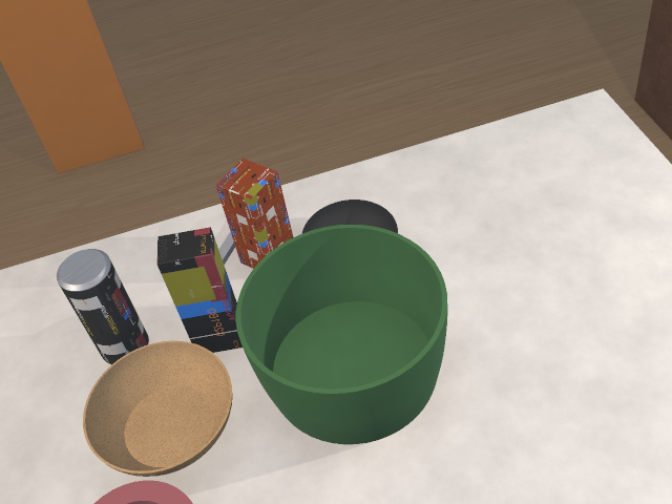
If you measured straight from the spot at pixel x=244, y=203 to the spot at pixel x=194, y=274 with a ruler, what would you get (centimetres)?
10.9
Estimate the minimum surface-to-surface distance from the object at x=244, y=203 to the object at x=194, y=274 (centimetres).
6.4
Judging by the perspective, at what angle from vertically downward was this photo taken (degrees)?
42
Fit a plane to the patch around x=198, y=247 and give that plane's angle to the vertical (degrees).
90
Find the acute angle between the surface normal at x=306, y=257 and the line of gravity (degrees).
87
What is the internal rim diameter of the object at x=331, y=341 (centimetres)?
18.5
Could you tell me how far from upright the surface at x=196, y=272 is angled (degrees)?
0
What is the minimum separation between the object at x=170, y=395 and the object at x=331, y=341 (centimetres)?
2.6
